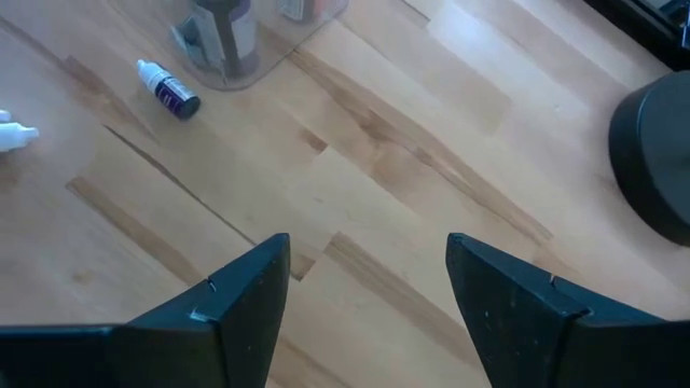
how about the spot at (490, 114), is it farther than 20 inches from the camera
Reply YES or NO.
NO

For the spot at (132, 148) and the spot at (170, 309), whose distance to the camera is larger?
The spot at (132, 148)

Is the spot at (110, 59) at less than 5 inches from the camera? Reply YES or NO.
NO

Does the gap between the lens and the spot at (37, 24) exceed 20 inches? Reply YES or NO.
NO

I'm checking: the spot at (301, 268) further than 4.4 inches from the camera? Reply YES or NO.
YES

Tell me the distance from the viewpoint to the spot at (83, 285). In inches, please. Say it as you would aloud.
Eight inches

